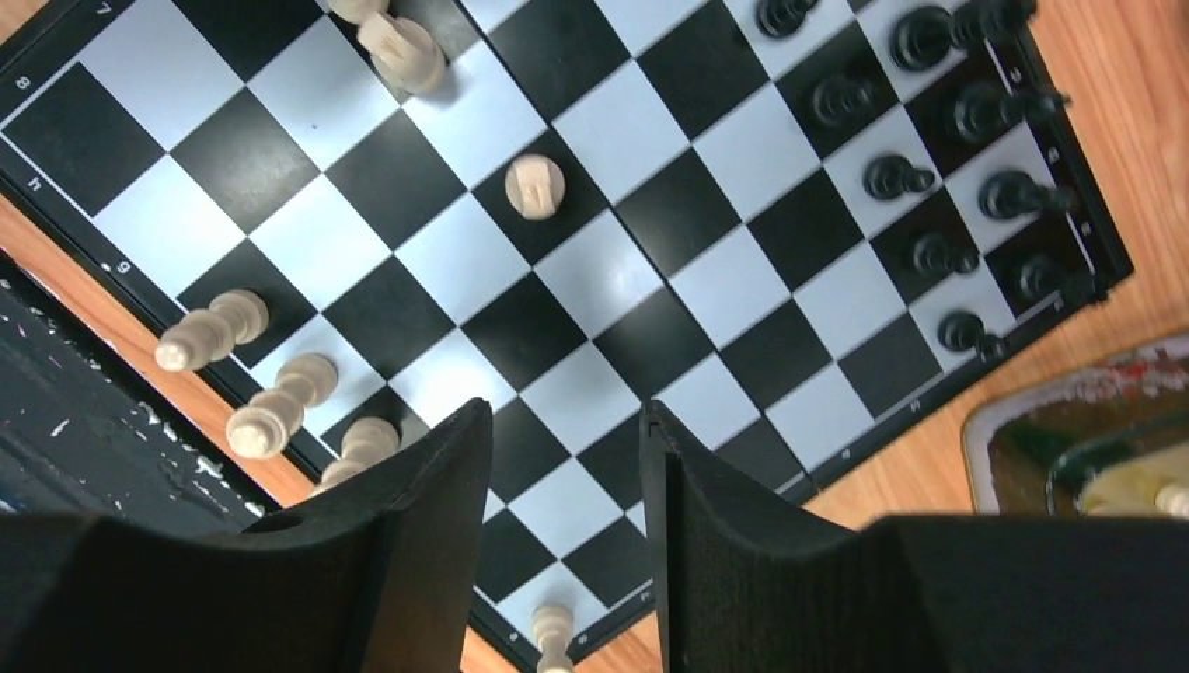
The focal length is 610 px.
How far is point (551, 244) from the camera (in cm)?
19.6
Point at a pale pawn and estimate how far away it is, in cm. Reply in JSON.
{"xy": [229, 323], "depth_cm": 17.4}
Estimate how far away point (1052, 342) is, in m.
0.244
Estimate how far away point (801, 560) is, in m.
0.042
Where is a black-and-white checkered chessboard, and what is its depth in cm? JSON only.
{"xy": [220, 160], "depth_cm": 17.9}
